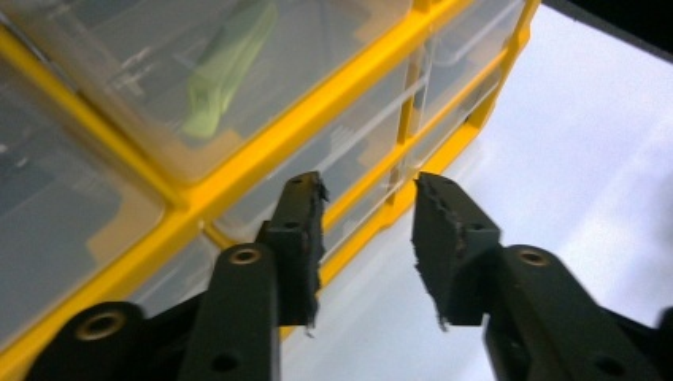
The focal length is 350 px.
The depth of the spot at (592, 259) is 0.303 metres.
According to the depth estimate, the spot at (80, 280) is 0.097 metres from the camera.
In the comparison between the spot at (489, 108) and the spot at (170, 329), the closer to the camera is the spot at (170, 329).
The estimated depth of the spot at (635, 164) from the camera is 0.341 metres.
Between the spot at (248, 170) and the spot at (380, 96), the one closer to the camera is the spot at (248, 170).
